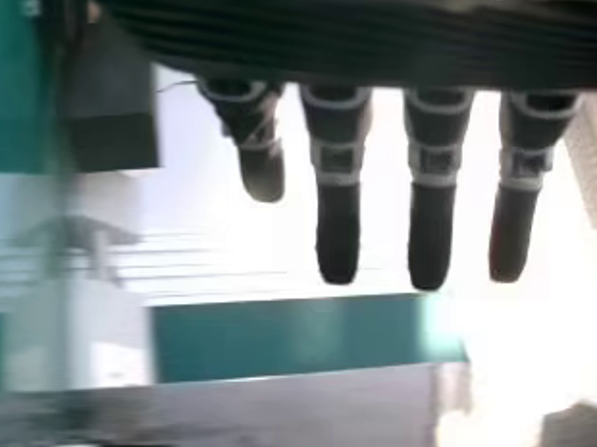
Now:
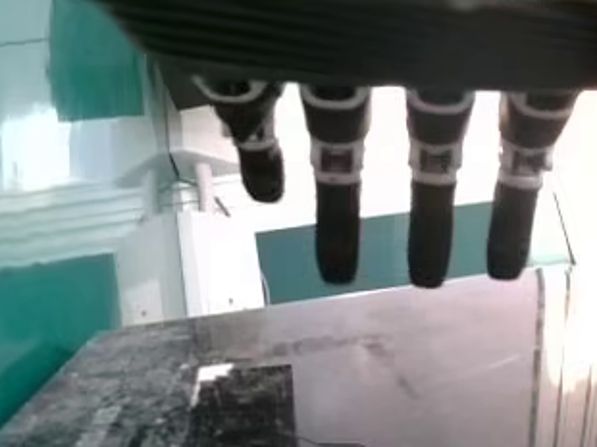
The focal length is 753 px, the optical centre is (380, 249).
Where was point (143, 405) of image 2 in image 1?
out of view
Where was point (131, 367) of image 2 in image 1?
out of view
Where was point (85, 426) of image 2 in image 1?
out of view
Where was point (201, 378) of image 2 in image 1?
out of view
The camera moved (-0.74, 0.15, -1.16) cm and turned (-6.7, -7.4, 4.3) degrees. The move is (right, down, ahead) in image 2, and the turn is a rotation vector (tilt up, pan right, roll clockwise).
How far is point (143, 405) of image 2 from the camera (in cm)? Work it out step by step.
In image 1: out of view, so can't triangulate
Depth: about 21.0 cm
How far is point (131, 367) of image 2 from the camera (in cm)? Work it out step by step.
In image 1: out of view, so can't triangulate
Depth: about 25.3 cm
